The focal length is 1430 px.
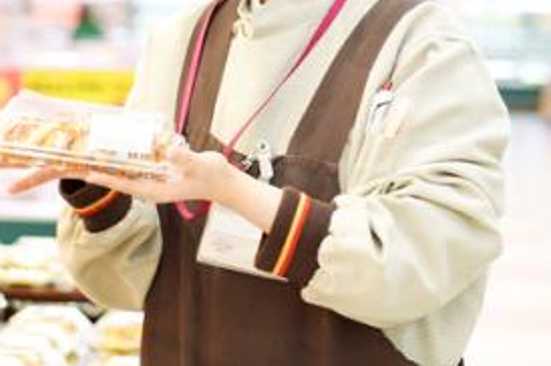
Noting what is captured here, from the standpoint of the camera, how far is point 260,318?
2166 millimetres

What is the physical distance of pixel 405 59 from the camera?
6.88 feet

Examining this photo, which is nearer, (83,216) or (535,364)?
(83,216)

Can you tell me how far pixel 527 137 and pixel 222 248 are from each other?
23896 millimetres

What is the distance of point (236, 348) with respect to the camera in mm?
2183

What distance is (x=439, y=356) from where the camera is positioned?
2141mm

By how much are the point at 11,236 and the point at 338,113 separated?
4525 millimetres

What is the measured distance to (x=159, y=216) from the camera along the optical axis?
7.45ft

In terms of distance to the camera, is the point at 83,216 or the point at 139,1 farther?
the point at 139,1

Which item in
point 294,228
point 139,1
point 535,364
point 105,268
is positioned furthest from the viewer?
point 139,1

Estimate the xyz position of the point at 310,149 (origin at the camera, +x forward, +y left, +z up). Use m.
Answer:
(2.12, -0.05, 0.05)

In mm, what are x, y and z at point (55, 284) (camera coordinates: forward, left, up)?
(4812, 743, -344)

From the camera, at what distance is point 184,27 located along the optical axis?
243 centimetres

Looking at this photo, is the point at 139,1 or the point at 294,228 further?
the point at 139,1

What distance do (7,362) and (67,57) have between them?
500cm

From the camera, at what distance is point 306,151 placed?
212 centimetres

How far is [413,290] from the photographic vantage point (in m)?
1.93

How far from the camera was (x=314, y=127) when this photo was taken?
6.99 ft

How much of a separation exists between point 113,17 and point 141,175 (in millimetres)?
20497

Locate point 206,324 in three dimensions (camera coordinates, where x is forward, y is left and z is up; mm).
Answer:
(2221, 107, -219)

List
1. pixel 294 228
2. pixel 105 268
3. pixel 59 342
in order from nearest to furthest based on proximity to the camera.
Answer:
pixel 294 228
pixel 105 268
pixel 59 342

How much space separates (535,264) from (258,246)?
9646mm

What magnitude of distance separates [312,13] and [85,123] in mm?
477
